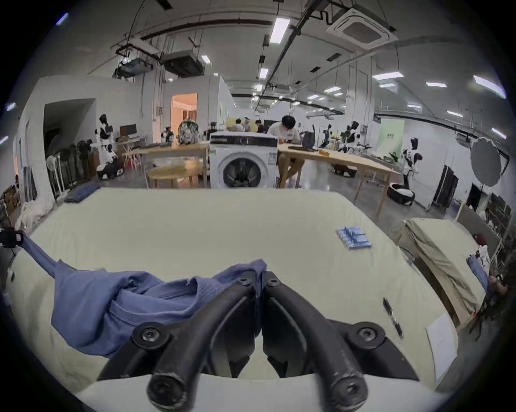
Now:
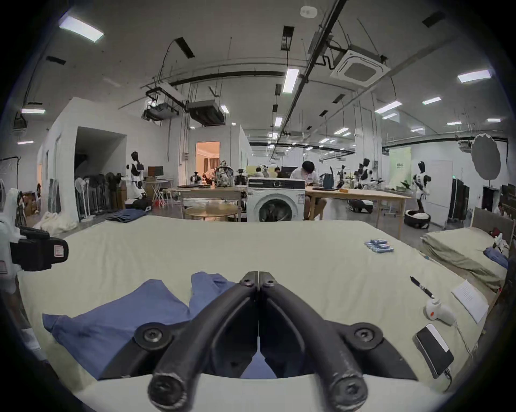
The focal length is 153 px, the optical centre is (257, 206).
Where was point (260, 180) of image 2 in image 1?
[224, 136]
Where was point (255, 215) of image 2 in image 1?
[219, 175]
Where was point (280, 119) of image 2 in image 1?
[265, 70]
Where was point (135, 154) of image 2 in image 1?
[103, 116]
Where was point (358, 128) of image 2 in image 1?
[351, 90]
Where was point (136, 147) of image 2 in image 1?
[106, 109]
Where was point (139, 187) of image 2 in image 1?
[109, 150]
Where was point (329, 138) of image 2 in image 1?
[319, 96]
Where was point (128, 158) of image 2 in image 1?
[98, 122]
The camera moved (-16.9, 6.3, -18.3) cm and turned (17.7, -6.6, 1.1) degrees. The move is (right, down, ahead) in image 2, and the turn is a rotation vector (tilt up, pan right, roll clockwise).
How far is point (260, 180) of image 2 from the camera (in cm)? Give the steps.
Same point in image 1: (224, 136)
Lens distortion: too large to triangulate
Depth by eye ~ 152.2 cm
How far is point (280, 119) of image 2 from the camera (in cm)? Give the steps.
Same point in image 1: (265, 70)
Lens distortion: too large to triangulate
Depth by eye ~ 647.6 cm
